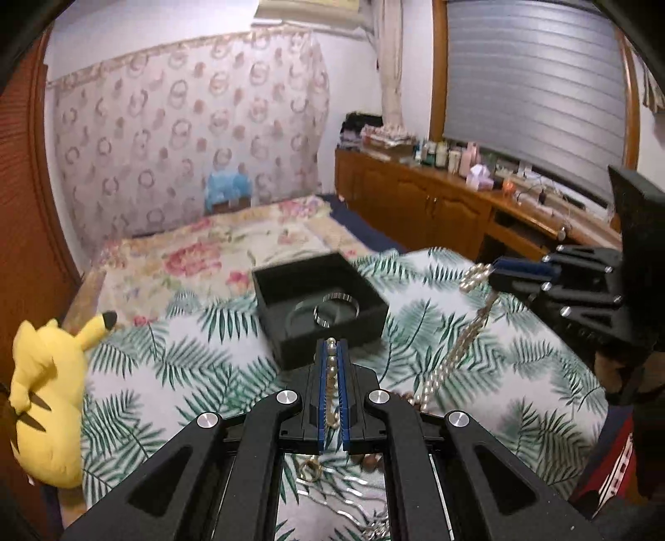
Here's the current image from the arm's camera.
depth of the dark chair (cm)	not found
